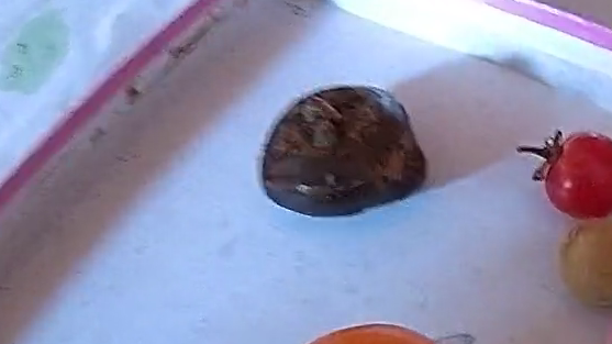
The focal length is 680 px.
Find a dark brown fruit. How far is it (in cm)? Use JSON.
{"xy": [343, 153], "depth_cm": 19.3}
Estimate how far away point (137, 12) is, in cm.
29.8
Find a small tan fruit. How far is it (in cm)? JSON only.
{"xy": [604, 263], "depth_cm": 17.1}
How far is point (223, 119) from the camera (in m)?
0.242
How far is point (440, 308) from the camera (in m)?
0.190
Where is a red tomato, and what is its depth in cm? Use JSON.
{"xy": [588, 175], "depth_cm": 18.4}
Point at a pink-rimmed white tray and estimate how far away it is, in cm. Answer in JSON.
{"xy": [510, 284], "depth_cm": 19.0}
